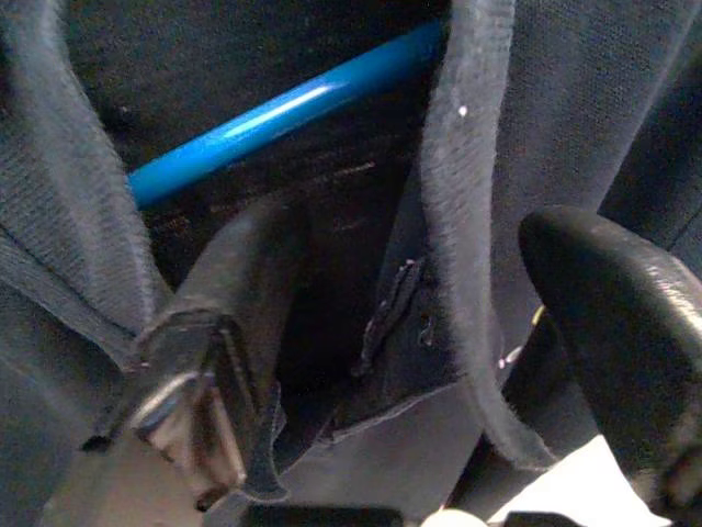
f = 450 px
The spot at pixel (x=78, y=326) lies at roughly 9.1 cm from the camera.
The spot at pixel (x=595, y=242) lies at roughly 7.6 cm from the camera.
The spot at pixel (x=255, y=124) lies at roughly 9.1 cm from the camera.
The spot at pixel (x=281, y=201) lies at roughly 8.8 cm from the camera.
